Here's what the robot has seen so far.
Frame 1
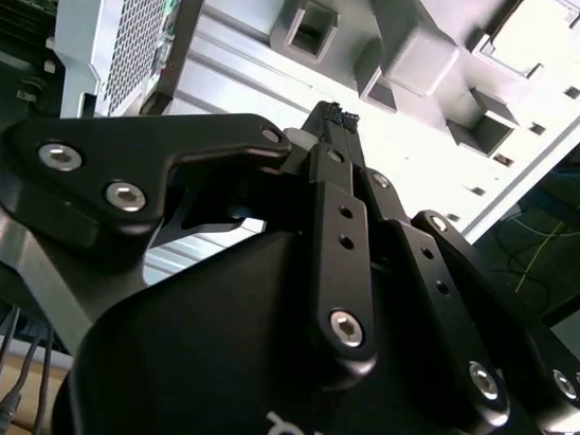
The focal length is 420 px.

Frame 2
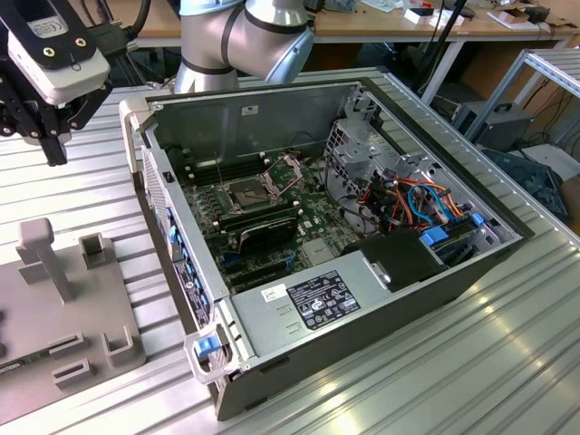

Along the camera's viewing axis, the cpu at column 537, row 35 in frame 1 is 30.2 centimetres out.
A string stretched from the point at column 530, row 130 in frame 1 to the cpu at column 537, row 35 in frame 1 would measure 10.0 centimetres.
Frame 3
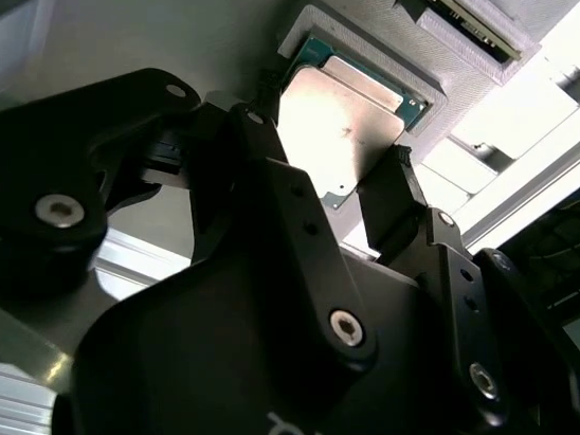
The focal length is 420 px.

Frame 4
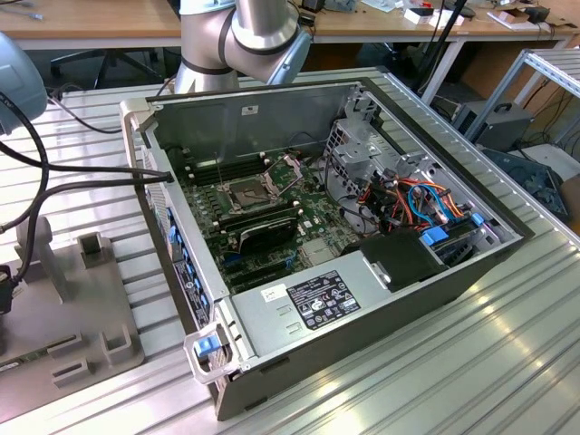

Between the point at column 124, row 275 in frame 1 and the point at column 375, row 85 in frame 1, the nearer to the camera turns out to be the point at column 124, row 275 in frame 1.
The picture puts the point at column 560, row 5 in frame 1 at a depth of 29.0 centimetres.
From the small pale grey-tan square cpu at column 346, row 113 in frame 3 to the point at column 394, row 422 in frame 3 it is 9.9 centimetres.
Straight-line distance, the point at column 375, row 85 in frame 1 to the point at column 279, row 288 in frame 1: 29.9 centimetres.
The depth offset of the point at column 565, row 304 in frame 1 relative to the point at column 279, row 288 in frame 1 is 164.2 centimetres.
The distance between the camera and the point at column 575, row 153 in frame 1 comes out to 126.5 centimetres.
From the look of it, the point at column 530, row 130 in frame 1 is 37.7 centimetres from the camera.
